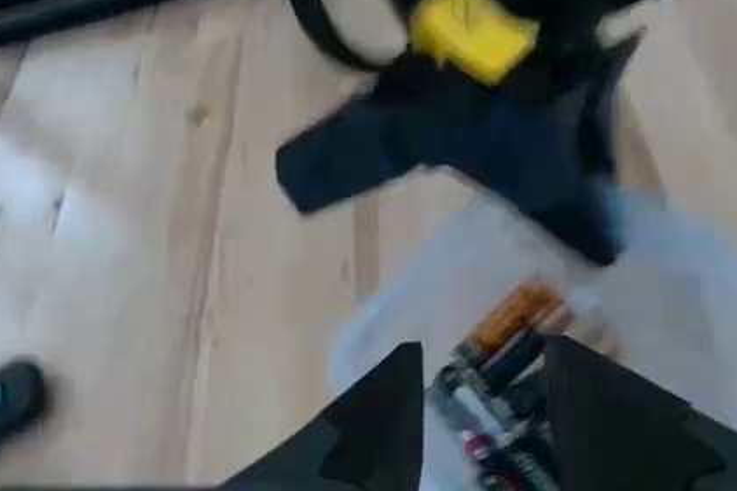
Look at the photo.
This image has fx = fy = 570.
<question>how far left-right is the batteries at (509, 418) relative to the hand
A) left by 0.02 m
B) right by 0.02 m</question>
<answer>B)</answer>
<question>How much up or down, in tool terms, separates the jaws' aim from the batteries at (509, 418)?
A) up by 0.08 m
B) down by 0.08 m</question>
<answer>B)</answer>
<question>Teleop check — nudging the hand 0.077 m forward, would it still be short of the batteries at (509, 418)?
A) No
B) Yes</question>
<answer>B)</answer>
